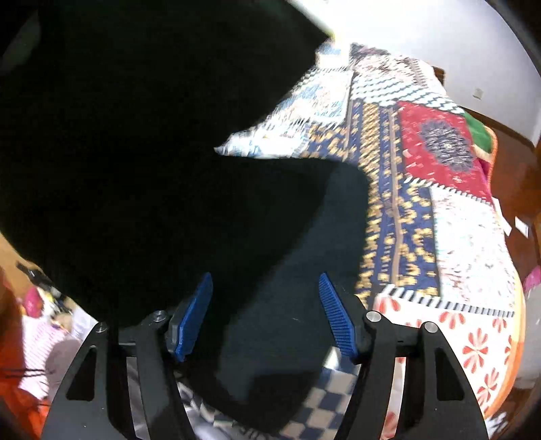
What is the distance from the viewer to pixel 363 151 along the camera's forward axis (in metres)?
0.243

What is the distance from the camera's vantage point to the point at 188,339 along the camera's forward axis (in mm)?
70

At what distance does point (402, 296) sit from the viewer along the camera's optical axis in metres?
0.130

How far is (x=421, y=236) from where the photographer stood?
16.5 centimetres

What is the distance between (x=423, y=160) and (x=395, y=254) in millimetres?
171

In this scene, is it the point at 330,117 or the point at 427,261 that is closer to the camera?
the point at 427,261

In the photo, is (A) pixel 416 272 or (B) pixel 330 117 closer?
(A) pixel 416 272

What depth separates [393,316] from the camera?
12.1 cm

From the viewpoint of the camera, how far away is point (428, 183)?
0.199 meters

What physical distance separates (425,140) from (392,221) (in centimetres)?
19.1

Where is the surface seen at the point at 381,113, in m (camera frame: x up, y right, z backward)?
(0.181, 0.192, -0.267)

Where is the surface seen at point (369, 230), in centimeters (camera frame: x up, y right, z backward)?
(-0.5, 9.2, -16.7)

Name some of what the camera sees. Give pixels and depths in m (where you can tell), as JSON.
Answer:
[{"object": "black pants", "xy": [135, 142]}, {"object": "patterned bedspread", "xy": [423, 190], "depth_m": 0.196}]

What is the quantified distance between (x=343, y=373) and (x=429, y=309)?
0.090m

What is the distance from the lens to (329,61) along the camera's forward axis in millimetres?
477

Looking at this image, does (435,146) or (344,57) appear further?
(344,57)

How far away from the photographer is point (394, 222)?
172mm

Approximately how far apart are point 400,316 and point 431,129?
31.1 cm
